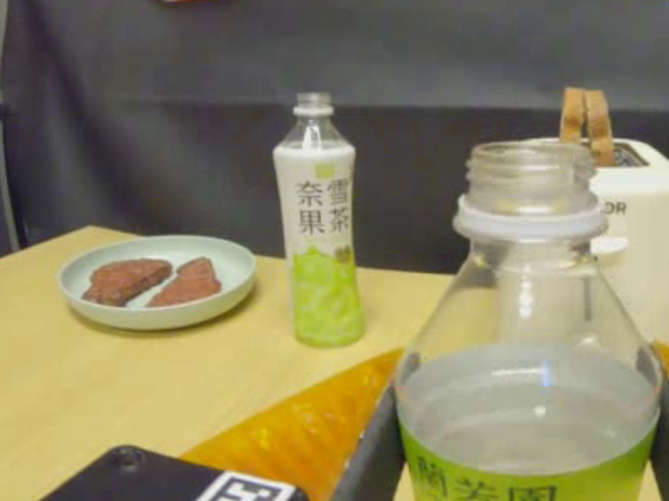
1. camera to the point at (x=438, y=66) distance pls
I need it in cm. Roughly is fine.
Close to 54 cm.
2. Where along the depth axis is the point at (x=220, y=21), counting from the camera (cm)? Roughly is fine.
The depth is 62 cm.
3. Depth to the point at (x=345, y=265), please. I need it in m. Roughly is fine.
0.41 m or so.
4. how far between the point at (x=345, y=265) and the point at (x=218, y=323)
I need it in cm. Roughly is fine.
I'd say 15 cm.
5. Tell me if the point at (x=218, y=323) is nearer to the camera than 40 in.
Yes
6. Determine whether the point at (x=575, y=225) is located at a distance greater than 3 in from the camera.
Yes
